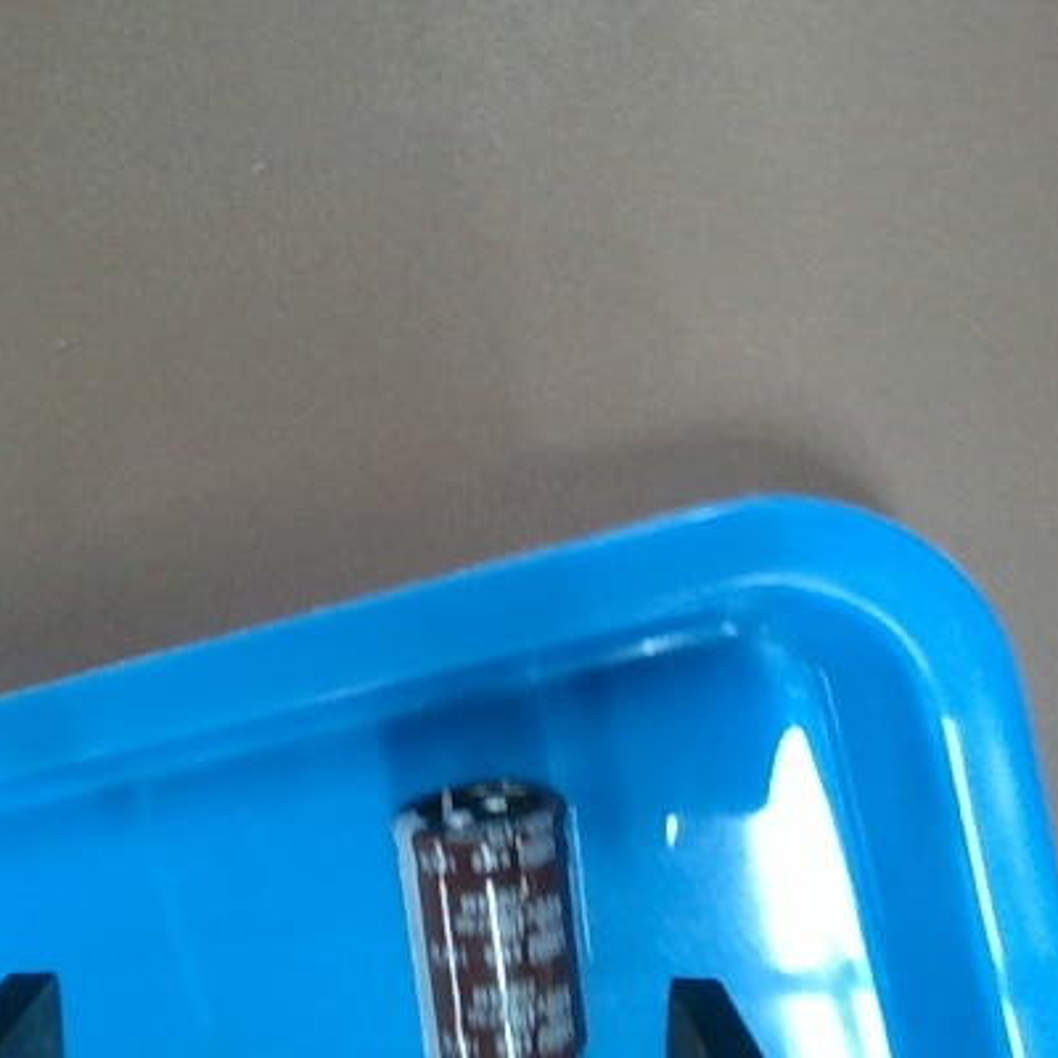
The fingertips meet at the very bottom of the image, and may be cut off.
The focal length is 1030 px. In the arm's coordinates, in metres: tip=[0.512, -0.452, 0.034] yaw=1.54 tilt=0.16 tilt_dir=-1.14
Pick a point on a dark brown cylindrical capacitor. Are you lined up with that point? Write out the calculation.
Dark brown cylindrical capacitor: pixel (488, 887)
Spot straight below the gripper: (404, 932)
Offset right in the image: about 0.019 m
Offset up in the image: about 0.023 m
Image right, in the arm's axes = (cos(yaw), sin(yaw)) = (cos(1.54), sin(1.54)) = (0.031, 1.000)
Image up, in the arm's axes = (-sin(yaw), cos(yaw)) = (-1.000, 0.031)
Move = offset right * image right + offset up * image up = 0.019 * (0.031, 1.000) + 0.023 * (-1.000, 0.031) = (-0.022, 0.020) m
New position = tip + move = (0.512, -0.452) + (-0.022, 0.020) = (0.490, -0.432) m
Distance to move = sqrt((-0.022)^2 + 0.020^2) = 0.030 m
Lined up (within 0.02 m)? 0.030 >= 0.02, so no
